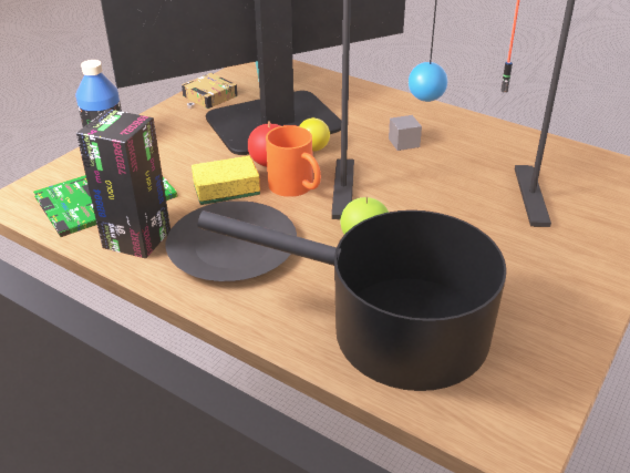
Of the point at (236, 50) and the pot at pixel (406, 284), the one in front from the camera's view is the pot at pixel (406, 284).
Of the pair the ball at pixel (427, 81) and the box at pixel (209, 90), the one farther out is the box.
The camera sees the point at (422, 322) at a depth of 76.6 centimeters.
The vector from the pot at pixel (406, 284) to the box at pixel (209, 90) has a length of 62.6 centimeters.
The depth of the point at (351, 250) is 90.7 centimeters.
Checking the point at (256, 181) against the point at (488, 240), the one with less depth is the point at (488, 240).
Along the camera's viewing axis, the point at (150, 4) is 111.0 centimeters out.
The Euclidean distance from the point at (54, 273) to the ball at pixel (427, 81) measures 177.1 centimeters.
